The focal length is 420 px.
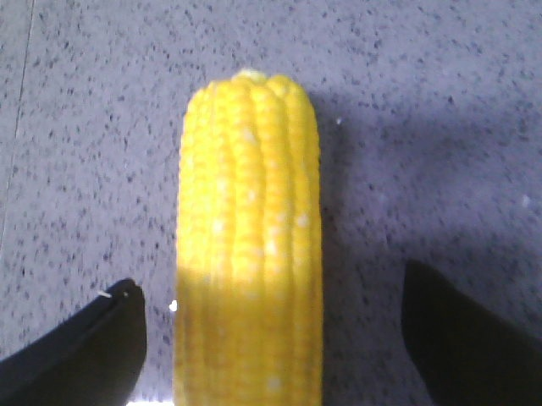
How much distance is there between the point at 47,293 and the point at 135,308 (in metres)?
0.09

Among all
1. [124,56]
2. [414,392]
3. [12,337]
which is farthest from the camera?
[124,56]

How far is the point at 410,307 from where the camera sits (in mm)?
114

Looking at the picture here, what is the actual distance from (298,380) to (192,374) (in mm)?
31

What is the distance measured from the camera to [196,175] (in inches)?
5.35

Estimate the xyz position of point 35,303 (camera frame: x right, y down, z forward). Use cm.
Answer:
(-9.8, 4.7, 17.8)

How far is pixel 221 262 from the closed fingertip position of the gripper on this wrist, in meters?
0.02

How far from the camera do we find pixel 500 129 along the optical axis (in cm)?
17.5

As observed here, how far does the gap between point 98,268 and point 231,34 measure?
122 mm

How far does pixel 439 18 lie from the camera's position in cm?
19.0

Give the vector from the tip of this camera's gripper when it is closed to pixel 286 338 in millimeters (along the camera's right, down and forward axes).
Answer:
(2, 11, 8)

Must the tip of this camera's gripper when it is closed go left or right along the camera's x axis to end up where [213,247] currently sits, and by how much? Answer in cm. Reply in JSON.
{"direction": "left", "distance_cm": 2.0}

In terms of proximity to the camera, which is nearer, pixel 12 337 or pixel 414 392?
pixel 414 392

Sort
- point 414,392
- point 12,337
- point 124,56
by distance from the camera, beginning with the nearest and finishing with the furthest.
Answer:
point 414,392 < point 12,337 < point 124,56

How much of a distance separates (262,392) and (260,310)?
23 mm

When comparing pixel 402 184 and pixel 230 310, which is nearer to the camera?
pixel 230 310

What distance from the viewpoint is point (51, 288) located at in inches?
7.03

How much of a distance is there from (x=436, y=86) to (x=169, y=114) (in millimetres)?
119

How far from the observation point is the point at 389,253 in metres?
0.17

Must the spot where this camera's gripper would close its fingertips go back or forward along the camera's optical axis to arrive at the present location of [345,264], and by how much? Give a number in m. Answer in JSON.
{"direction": "forward", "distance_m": 0.052}

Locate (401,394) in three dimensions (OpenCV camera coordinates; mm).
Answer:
(49, 74, 155)

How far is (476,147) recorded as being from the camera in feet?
0.57

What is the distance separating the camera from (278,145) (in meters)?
0.13

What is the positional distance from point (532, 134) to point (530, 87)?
0.02 meters

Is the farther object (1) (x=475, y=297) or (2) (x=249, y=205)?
(1) (x=475, y=297)

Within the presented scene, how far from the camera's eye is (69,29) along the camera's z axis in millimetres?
209

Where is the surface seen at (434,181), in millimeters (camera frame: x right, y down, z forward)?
(68, -5, 172)
